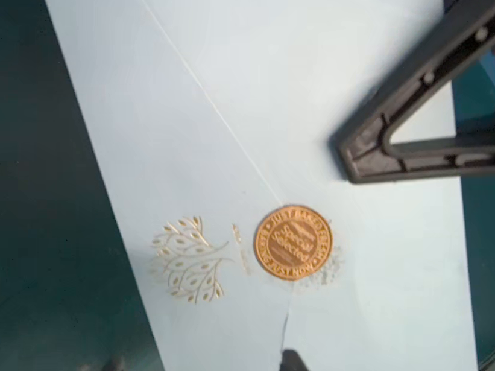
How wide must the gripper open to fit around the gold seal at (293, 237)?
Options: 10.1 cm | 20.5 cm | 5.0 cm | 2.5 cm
2.5 cm
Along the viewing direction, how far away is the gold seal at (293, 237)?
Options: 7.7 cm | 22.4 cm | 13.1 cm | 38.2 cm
13.1 cm
